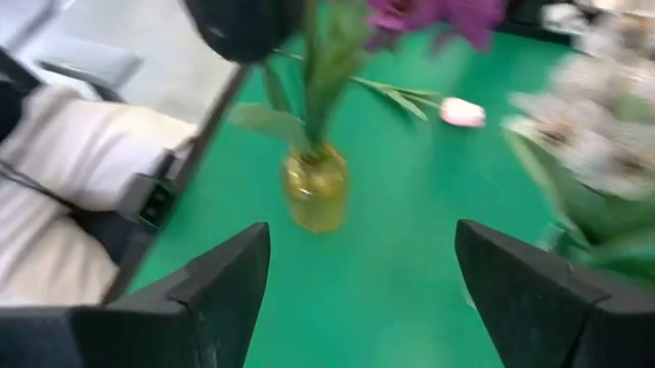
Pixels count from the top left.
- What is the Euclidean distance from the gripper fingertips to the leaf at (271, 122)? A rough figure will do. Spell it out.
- one hundred five millimetres
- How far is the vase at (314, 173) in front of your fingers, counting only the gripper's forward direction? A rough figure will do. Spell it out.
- one hundred seventy-eight millimetres
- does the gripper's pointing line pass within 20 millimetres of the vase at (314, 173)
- no
